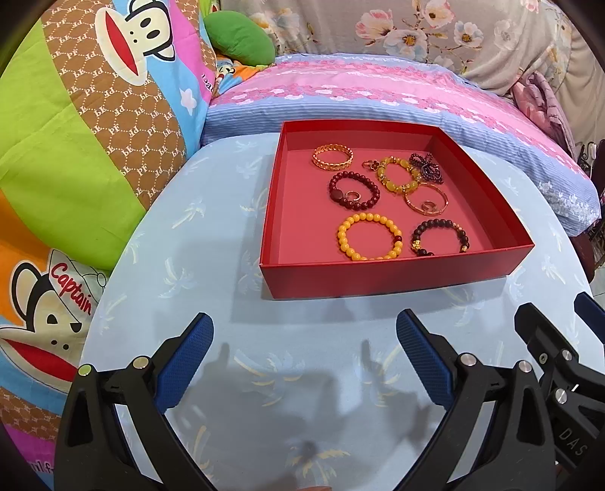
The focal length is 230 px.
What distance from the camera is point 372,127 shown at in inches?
11.52

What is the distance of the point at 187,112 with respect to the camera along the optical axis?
0.33 m

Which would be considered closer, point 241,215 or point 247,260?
point 247,260

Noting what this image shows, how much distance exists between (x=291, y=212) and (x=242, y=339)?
136 millimetres

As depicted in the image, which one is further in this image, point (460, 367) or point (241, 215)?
point (241, 215)

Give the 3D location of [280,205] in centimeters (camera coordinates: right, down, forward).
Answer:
(-2.3, -4.1, 23.4)

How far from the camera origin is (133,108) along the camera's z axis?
22.1 centimetres

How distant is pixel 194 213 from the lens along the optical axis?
256mm

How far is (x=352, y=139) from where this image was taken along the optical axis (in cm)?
30.8

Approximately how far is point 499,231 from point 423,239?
9.4 centimetres

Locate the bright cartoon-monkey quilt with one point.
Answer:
[75, 159]

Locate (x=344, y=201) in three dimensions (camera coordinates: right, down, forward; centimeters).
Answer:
(4.4, -4.6, 23.9)

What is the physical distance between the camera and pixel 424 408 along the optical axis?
0.384 ft

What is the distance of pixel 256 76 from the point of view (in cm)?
60.0

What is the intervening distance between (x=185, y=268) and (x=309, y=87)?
473 mm

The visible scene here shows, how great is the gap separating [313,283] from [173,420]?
0.510 ft

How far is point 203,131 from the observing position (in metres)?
0.43
